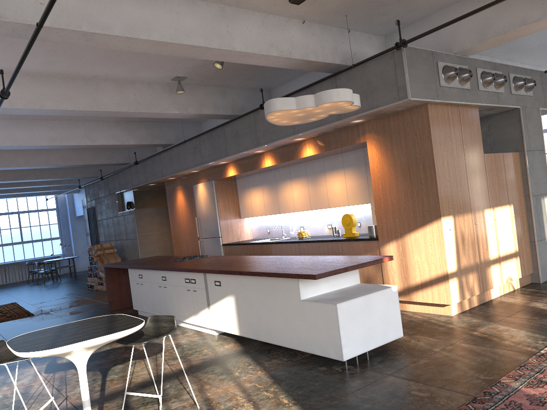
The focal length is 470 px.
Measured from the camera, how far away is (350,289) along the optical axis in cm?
517

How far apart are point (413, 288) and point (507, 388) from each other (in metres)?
2.73

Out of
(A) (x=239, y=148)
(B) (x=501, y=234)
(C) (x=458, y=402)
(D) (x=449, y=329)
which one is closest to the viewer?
(C) (x=458, y=402)

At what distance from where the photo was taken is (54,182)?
16.3 m

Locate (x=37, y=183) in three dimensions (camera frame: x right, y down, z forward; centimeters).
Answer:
(-866, -106, 1601)

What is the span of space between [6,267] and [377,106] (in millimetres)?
19464

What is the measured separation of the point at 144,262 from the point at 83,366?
5.75 meters

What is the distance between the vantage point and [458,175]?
6216 millimetres

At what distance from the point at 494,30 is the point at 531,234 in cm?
323

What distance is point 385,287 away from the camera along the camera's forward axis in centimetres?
501

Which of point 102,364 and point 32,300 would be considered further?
point 32,300

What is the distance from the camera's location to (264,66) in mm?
7717

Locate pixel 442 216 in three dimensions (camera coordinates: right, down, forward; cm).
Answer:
(187, 1, 594)

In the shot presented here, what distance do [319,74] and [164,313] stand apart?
4.80 m

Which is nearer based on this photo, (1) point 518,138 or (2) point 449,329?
(2) point 449,329

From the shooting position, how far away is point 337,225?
8.55m

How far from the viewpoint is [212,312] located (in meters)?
6.45

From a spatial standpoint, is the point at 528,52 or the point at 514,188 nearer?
the point at 514,188

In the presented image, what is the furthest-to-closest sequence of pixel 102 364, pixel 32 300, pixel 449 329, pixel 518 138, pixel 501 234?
pixel 32 300 > pixel 518 138 > pixel 501 234 > pixel 102 364 > pixel 449 329

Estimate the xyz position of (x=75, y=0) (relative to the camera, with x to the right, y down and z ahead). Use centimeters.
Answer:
(-199, -196, 431)

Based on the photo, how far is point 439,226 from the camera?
5.96 metres

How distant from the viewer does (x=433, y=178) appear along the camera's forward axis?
596 cm

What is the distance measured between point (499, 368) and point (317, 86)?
4.34 meters
